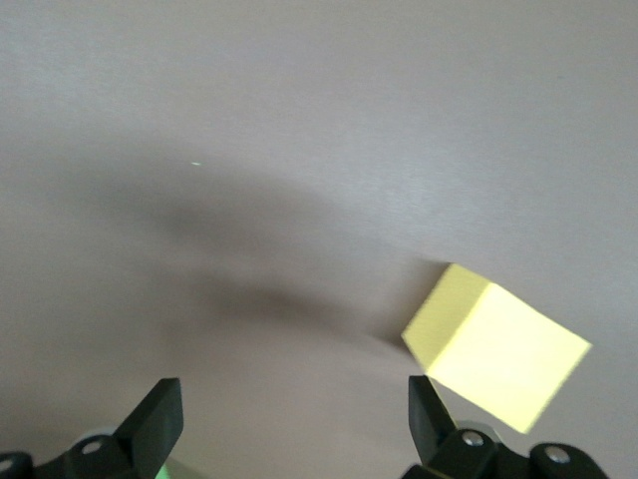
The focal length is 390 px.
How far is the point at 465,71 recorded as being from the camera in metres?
0.236

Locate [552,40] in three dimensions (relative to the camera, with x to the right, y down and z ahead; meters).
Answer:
(0.142, -0.123, 0.235)

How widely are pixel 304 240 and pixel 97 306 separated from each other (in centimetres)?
14.0

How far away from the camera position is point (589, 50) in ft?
0.776

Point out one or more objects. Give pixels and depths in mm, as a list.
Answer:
- yellow block [494,354]: 200 mm

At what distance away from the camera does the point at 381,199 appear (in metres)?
0.244

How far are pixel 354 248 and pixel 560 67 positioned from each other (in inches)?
6.72

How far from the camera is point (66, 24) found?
8.89 inches

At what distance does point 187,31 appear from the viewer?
0.749 ft

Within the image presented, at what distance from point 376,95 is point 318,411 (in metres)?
0.209

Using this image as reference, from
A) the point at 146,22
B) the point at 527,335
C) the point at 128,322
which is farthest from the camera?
the point at 128,322

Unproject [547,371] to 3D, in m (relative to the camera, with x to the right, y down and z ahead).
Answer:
(0.119, 0.069, 0.202)

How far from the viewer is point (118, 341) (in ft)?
0.820

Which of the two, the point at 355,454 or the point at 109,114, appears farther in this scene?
the point at 355,454

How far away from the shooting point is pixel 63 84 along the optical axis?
9.04 inches

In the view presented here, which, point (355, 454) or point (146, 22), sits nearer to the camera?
point (146, 22)

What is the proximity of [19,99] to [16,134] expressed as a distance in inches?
0.82

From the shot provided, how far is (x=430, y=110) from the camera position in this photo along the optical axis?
0.781ft
